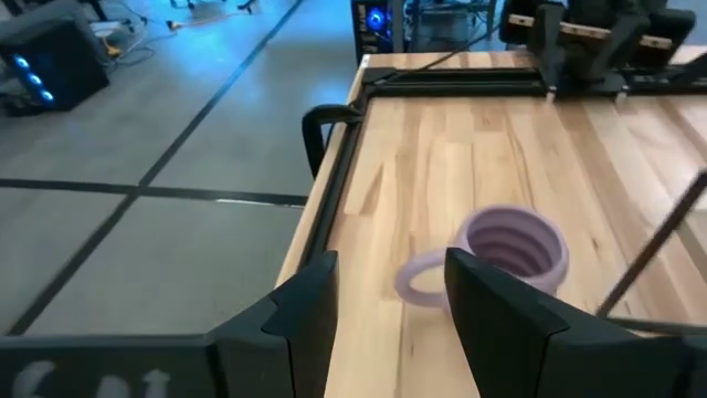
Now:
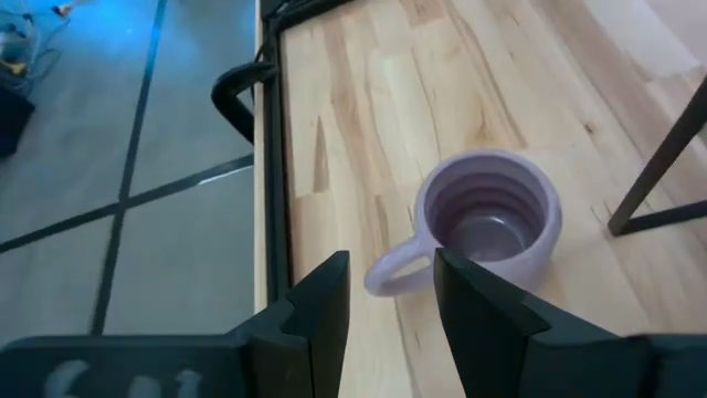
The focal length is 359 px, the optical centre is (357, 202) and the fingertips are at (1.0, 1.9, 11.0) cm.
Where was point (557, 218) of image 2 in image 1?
[563, 269]
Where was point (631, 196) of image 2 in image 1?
[615, 290]
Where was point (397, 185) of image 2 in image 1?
[430, 232]
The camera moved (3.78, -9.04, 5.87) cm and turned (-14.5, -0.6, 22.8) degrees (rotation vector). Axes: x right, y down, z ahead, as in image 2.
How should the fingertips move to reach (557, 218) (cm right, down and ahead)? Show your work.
Match in image 1: (563, 269)
Lens distortion: small
With the camera's turn undone = (563, 269) rotated by (14.5, 0.6, -22.8) degrees = (563, 92)
Parallax in y = 92 - 218 = -126 px
Pixels from centre = 92 - 202 = -110 px
Depth = (focal length * move down - pixels from centre * move ahead) / parallax = (359 * (-9.04) - (-110) * 5.87) / (-126) = (-3245.36 - (-645.7)) / (-126) = -2599.66 / (-126) = 20.6 cm
Right of the camera = (x - centre x) * depth / focal length = (557 - 357) * 20.6 / 359 = 11.5 cm
Down from the camera = (y - centre y) * depth / focal length = (218 - 202) * 20.6 / 359 = 0.9 cm
Offset = (right, down, depth) - fingertips = (11.5, 0.9, 20.6) - (1.0, 1.9, 11.0) = (10.5, -1.0, 9.6) cm
Is that point where the fingertips would close? no
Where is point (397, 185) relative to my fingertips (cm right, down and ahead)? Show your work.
Match in image 1: (430, 232)
Lens distortion: small
With the camera's turn undone = (430, 232) rotated by (14.5, 0.6, -22.8) degrees = (423, 110)
Parallax in y = 110 - 185 = -75 px
Pixels from centre = 110 - 202 = -92 px
Depth = (focal length * move down - pixels from centre * move ahead) / parallax = (359 * (-9.04) - (-92) * 5.87) / (-75) = (-3245.36 - (-540.04)) / (-75) = -2705.32 / (-75) = 36.1 cm
Right of the camera = (x - centre x) * depth / focal length = (397 - 357) * 36.1 / 359 = 4.0 cm
Down from the camera = (y - centre y) * depth / focal length = (185 - 202) * 36.1 / 359 = -1.7 cm
Offset = (right, down, depth) - fingertips = (4.0, -1.7, 36.1) - (1.0, 1.9, 11.0) = (3.0, -3.6, 25.1) cm
Is that point where the fingertips would close? no
